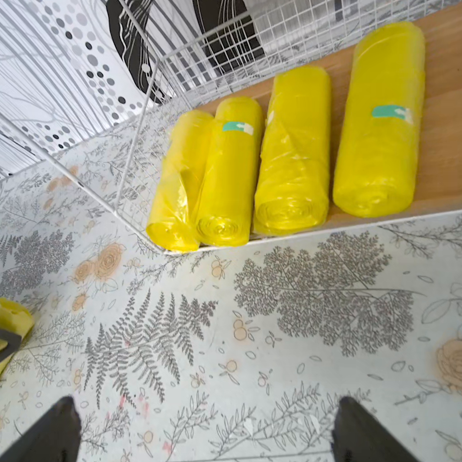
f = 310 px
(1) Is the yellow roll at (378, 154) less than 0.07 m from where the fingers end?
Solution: no
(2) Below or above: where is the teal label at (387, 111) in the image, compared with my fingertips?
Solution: In the image, the teal label at (387, 111) is above the fingertips.
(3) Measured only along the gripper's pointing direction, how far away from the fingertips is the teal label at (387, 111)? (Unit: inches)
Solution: 6.1 in along the approach axis.
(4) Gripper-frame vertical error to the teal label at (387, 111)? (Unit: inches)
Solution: Shift 2.7 in up.
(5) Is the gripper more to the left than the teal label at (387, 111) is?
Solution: yes
